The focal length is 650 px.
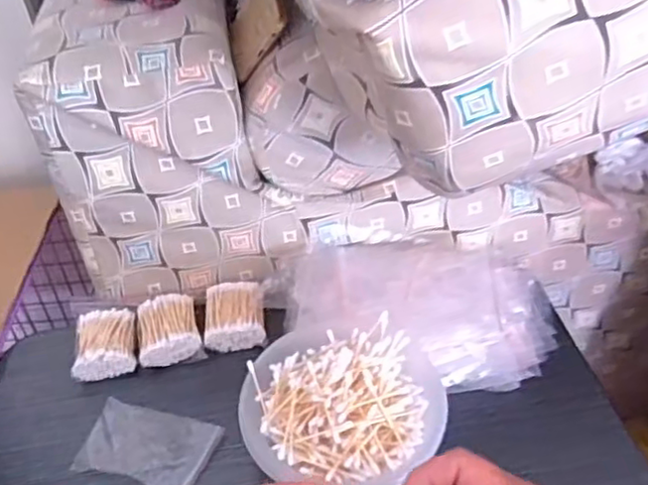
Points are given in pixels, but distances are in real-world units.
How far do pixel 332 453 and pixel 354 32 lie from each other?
0.316m

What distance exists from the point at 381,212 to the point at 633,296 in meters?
0.401

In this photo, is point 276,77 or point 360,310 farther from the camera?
point 360,310

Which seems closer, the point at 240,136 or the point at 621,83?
the point at 621,83

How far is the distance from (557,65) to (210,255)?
38.8 cm

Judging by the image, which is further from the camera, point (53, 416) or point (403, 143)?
point (53, 416)

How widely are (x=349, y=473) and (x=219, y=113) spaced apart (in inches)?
12.45

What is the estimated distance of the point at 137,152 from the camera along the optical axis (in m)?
0.578

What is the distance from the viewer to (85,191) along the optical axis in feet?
1.954

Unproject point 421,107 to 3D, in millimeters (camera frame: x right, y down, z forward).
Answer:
(65, -91, 441)

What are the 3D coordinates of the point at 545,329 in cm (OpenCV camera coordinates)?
(22.3, 8.8, 66.5)

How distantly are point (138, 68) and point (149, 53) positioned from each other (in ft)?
0.054

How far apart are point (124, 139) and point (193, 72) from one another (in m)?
0.086

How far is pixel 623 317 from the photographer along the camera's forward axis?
2.899 ft

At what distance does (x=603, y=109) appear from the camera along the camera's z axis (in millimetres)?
461

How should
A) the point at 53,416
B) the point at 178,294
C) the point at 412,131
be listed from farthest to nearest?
the point at 178,294
the point at 53,416
the point at 412,131

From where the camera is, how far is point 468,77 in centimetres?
42.4

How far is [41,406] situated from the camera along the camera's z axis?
618mm

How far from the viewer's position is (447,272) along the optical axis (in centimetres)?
66.9

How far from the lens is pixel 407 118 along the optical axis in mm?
454

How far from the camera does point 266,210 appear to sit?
0.643 metres

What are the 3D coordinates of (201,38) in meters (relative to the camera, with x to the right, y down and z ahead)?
(-0.105, -0.176, 0.555)

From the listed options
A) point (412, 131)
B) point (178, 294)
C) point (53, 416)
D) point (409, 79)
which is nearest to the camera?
point (409, 79)
